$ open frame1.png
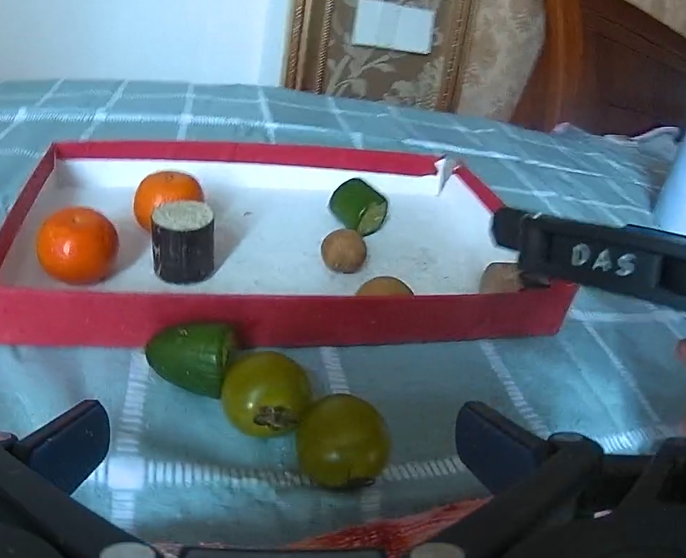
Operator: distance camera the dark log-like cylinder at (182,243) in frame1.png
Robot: roughly 26.0 cm
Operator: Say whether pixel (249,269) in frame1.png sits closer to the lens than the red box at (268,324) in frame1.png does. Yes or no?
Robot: no
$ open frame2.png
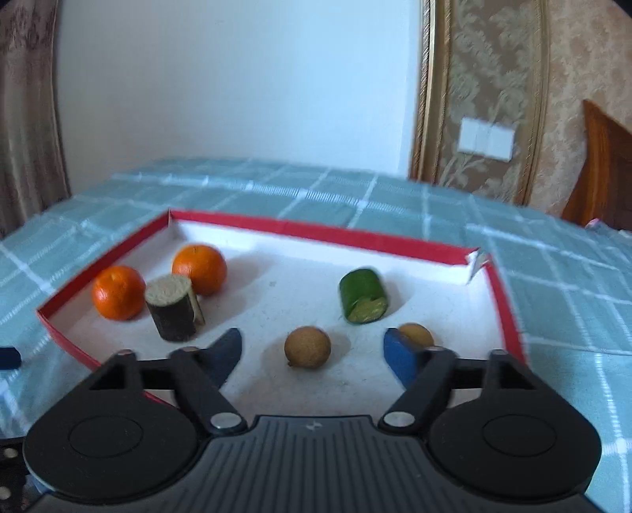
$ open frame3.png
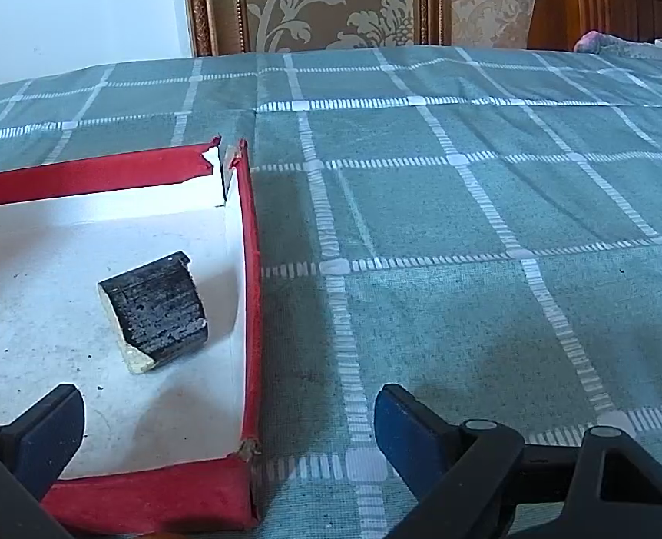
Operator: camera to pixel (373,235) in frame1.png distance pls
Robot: roughly 36.5 cm
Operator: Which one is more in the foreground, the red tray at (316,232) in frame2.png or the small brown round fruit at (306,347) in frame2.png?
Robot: the small brown round fruit
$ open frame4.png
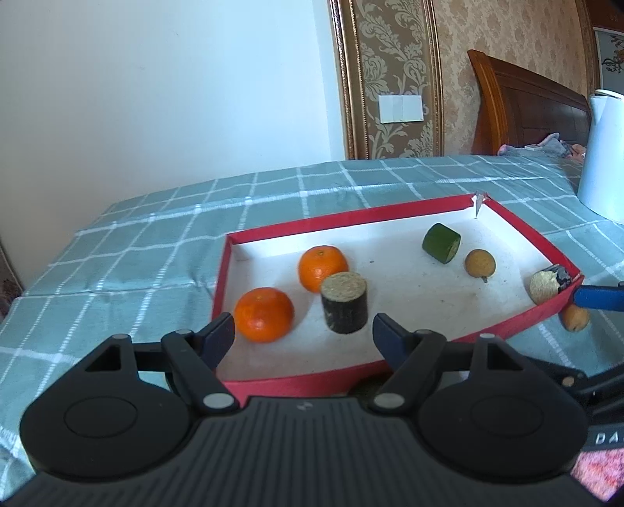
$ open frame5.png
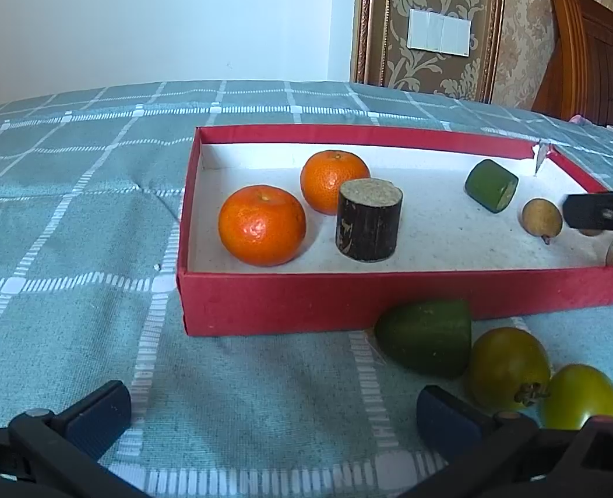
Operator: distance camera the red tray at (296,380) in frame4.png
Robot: roughly 14.9 cm
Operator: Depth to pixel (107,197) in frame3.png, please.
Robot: roughly 27.8 cm
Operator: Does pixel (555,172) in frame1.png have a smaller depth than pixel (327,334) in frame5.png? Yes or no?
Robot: no
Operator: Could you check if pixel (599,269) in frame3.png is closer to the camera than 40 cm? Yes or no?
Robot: yes
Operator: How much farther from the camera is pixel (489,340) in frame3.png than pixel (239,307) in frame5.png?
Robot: 4.8 cm
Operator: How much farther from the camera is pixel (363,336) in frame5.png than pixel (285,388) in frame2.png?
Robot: 2.9 cm
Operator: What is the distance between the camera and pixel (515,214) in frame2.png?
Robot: roughly 43.1 cm
